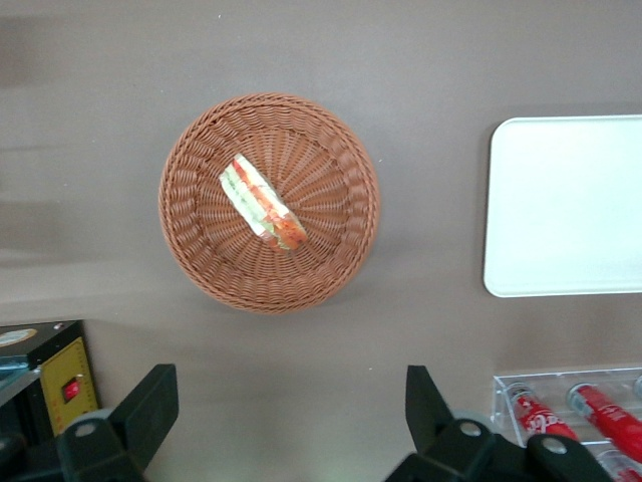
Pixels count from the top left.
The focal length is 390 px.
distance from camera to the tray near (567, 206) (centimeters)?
Around 57.6 cm.
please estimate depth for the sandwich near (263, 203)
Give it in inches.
About 18.6 in.
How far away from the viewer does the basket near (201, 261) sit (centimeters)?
Roughly 54.9 cm from the viewpoint.
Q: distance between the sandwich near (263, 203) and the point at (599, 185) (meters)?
~0.493 m
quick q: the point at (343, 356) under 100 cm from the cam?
yes
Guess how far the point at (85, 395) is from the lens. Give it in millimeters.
The point at (85, 395) sits about 581 mm away.
